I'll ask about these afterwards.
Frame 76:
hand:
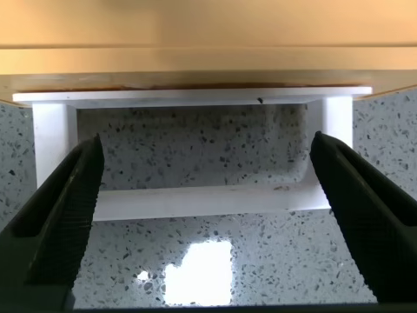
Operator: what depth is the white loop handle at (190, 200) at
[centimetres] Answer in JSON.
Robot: {"estimate_cm": 13}
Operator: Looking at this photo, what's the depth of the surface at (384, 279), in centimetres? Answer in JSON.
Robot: {"estimate_cm": 8}
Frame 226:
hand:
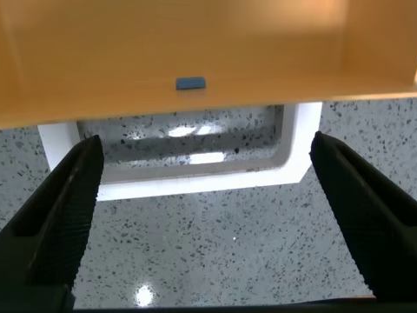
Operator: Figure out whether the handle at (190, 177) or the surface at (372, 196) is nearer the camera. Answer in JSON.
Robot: {"estimate": "surface at (372, 196)"}
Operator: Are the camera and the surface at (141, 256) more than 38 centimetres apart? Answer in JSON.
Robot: {"estimate": false}
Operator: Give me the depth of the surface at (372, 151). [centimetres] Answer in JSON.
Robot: {"estimate_cm": 21}
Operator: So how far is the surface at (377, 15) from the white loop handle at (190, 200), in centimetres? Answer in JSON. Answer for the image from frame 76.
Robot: {"estimate_cm": 10}
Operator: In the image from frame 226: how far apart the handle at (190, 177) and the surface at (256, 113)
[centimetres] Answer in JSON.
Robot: {"estimate_cm": 6}
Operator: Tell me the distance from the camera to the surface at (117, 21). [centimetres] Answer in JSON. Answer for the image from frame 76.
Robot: {"estimate_cm": 9}
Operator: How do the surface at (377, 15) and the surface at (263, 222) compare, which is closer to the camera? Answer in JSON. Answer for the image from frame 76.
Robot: {"estimate": "surface at (377, 15)"}
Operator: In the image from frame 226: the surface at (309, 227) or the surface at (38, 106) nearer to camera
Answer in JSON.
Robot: {"estimate": "surface at (38, 106)"}
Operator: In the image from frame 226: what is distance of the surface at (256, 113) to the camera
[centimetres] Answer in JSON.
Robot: {"estimate_cm": 19}
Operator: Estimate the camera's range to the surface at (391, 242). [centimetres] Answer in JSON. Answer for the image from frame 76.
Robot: {"estimate_cm": 8}
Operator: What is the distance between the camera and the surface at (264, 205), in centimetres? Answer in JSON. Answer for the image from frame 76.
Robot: {"estimate_cm": 13}
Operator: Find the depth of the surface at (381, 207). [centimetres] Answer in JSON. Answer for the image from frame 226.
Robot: {"estimate_cm": 8}
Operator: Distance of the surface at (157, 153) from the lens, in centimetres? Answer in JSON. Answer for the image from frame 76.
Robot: {"estimate_cm": 17}
